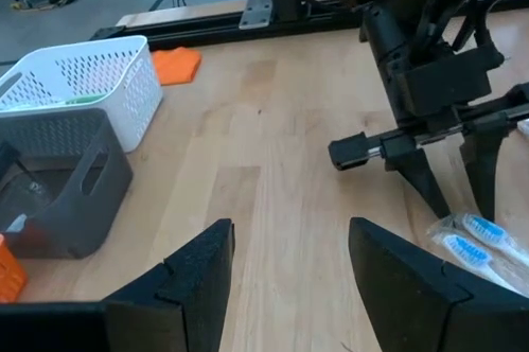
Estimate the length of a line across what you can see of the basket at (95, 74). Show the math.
Real size ≈ 20.4 cm
Edges: (15, 65), (161, 100)
Size in the image = sqrt((161 - 15)^2 + (100 - 65)^2) = 150 px
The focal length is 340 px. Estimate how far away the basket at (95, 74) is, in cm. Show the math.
Depth = focal length * real size / size in the image = 340 * 20.4 / 150 = 46.2 cm
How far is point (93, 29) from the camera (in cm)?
298.5
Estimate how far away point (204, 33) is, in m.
0.580
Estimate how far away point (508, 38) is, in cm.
44.0
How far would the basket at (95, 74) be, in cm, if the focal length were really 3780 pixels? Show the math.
Depth = focal length * real size / size in the image = 3780 * 20.4 / 150 = 514.1 cm
